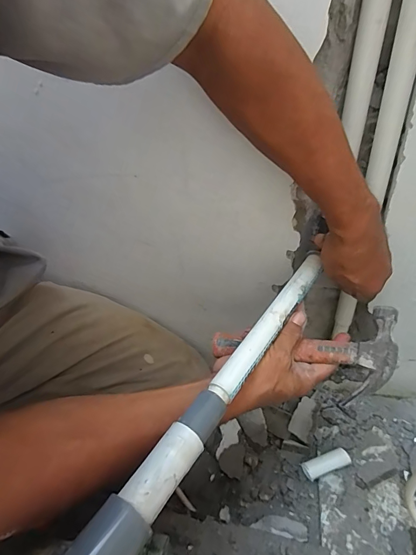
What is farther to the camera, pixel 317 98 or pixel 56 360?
pixel 56 360

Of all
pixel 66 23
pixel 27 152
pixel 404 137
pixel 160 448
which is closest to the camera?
pixel 66 23

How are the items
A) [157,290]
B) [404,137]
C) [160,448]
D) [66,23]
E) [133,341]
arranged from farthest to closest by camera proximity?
[157,290] → [133,341] → [404,137] → [160,448] → [66,23]

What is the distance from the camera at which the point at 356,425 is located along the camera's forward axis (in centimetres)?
61.2

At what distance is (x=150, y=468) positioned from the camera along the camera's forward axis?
0.28 metres

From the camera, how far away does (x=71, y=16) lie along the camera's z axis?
0.756 ft

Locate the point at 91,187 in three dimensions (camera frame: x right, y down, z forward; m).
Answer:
(-0.158, -0.122, 0.494)

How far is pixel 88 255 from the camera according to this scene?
1.879 ft

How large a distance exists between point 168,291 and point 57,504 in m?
0.35

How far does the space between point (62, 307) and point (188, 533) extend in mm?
334

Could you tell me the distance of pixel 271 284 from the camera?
0.55 metres

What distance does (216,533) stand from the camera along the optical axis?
439 mm

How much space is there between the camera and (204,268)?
1.819ft

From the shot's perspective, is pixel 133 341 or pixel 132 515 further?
pixel 133 341

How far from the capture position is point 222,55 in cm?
28.9

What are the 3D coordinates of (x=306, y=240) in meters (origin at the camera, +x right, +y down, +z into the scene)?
(0.140, -0.053, 0.516)

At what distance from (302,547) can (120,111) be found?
21.58 inches

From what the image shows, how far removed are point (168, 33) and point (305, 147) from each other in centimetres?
14.6

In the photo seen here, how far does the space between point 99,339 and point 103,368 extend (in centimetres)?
4.1

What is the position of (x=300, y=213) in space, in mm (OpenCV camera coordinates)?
(119, -82, 467)

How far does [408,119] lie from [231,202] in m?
0.21

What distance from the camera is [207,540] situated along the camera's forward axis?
432 mm

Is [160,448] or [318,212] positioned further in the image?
[318,212]
